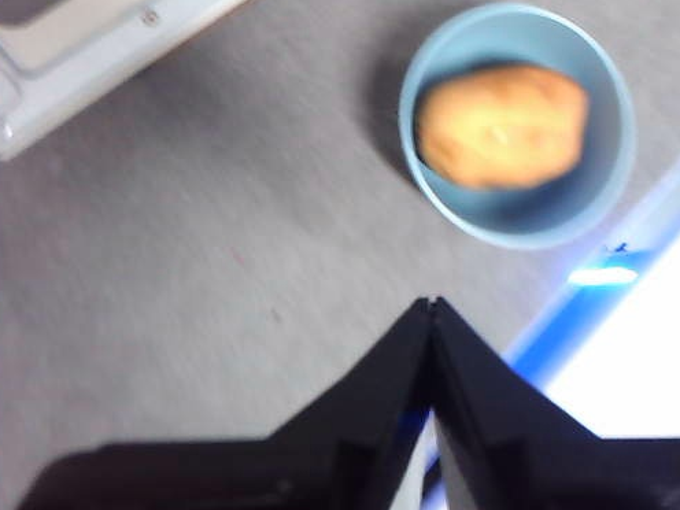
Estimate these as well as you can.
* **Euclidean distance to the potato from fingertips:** 7.5 inches.
